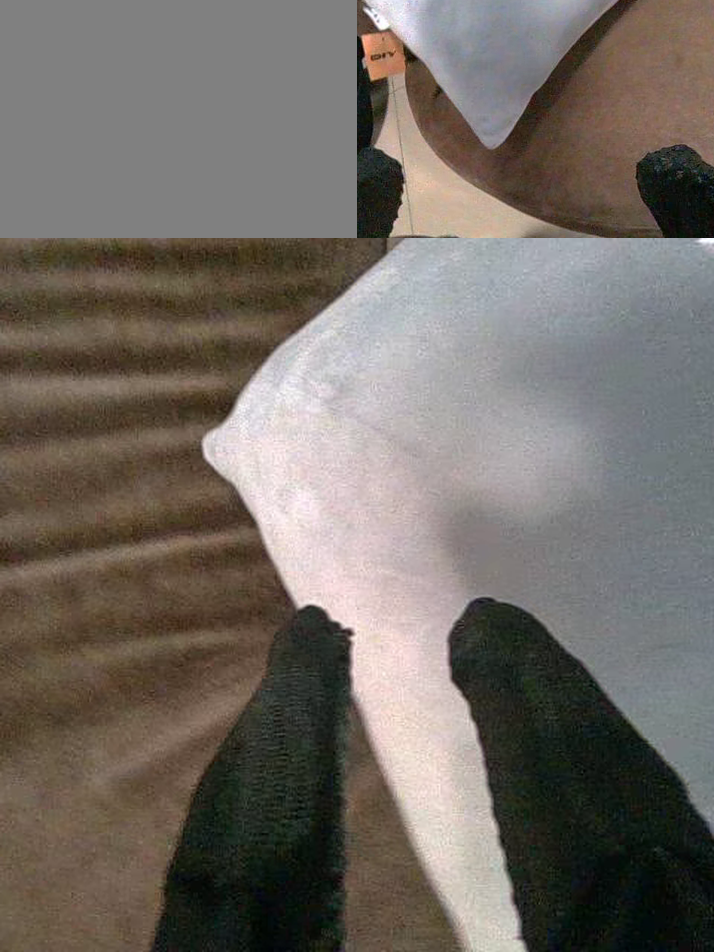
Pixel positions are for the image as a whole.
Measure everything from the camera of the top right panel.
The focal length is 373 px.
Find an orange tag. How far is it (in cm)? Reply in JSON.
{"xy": [384, 56], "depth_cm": 40.9}
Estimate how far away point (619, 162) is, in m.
0.363
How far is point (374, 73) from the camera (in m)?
0.411
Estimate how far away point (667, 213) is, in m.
0.093
